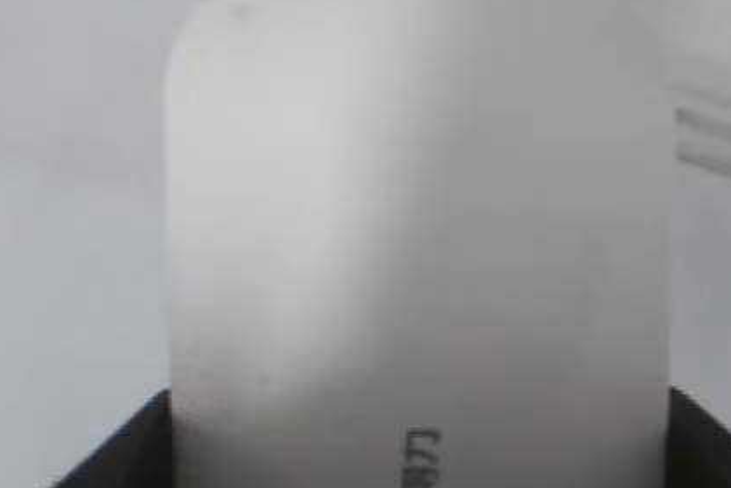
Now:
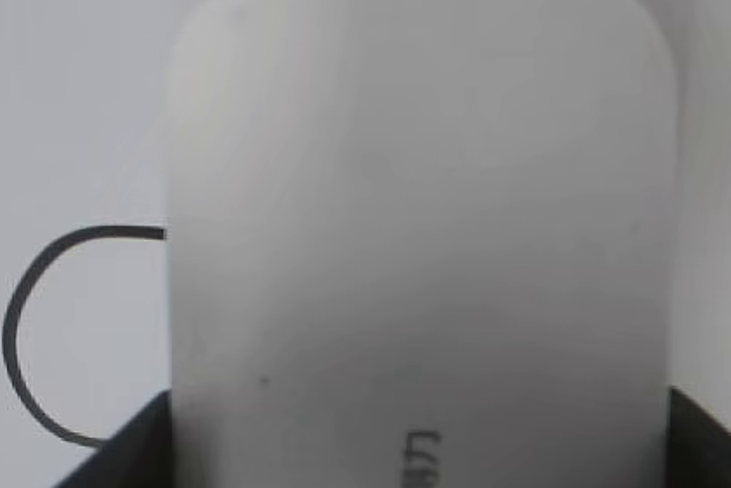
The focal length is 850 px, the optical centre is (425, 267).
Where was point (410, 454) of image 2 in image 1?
moved
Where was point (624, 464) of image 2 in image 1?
moved
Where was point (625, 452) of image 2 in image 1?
moved
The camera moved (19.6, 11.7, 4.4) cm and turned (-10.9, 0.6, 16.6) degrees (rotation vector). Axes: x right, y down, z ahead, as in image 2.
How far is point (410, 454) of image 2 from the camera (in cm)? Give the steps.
Same point in image 1: it moved, so can't triangulate
Estimated depth ≈ 10.4 cm
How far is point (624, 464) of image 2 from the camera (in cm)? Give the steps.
Same point in image 1: it moved, so can't triangulate
Estimated depth ≈ 10.5 cm
